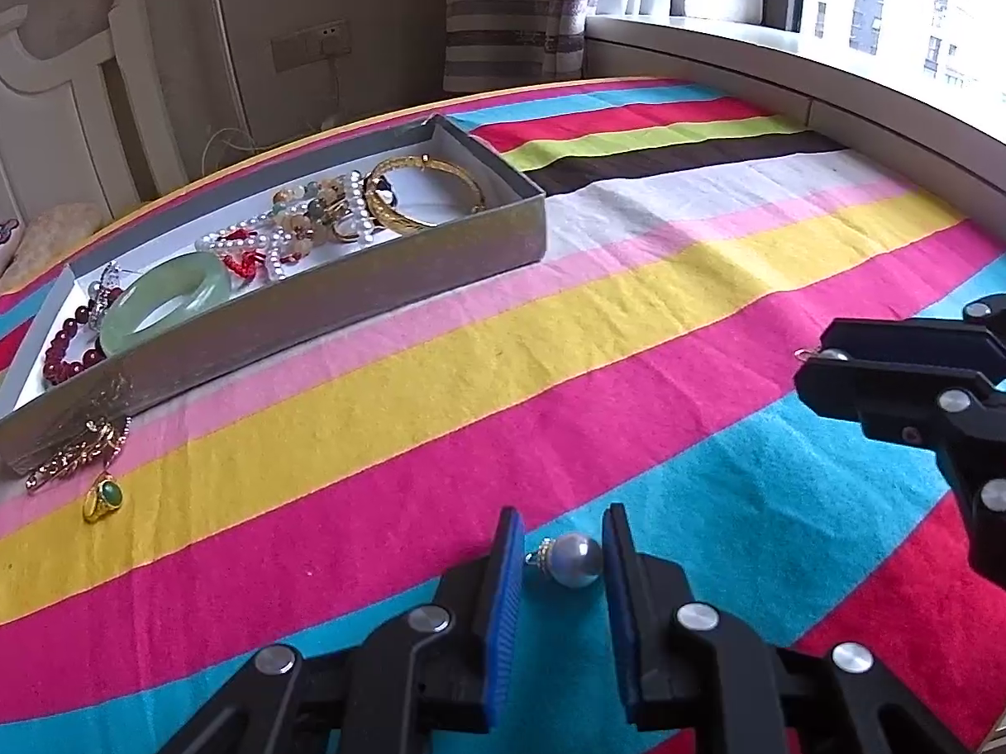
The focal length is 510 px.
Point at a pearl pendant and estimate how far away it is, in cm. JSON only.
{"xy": [572, 559], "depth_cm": 11.8}
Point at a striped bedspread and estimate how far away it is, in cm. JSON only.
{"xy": [649, 318], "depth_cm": 19.5}
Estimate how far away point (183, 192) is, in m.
0.350
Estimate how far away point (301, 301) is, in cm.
17.5
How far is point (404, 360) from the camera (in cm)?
18.0
